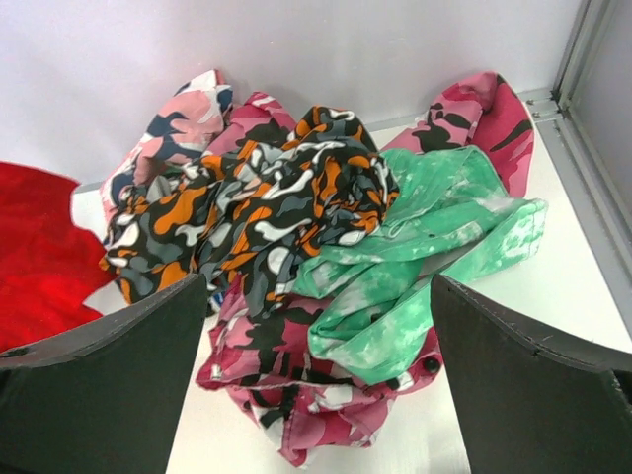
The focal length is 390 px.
[request] What distance separates the spot at (455,368) from the camera in cm?
[reply] 12.2 centimeters.
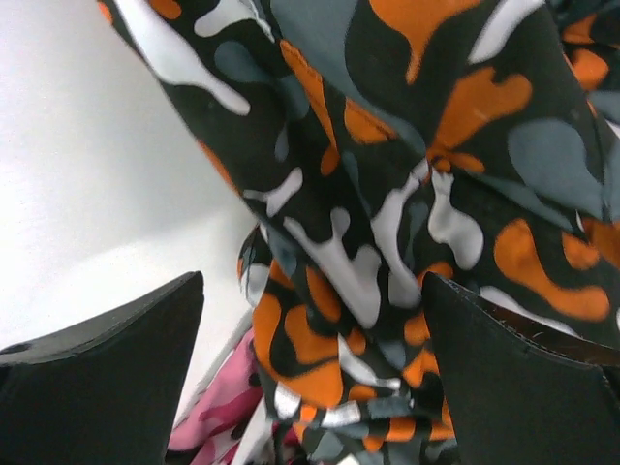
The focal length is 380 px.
[request] What distance separates the spot at (397,443) from the camera in cm?
[reply] 18.9 centimeters.
